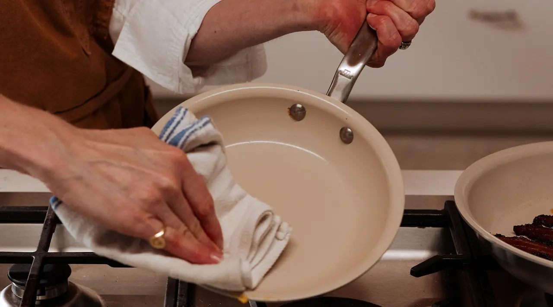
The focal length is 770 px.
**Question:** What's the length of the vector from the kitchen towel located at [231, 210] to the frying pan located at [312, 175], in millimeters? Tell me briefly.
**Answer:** I get 144 mm.

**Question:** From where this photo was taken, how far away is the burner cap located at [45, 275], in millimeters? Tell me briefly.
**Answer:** About 837 mm from the camera.

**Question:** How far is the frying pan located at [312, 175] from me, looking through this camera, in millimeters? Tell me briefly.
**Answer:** I'd say 889 mm.

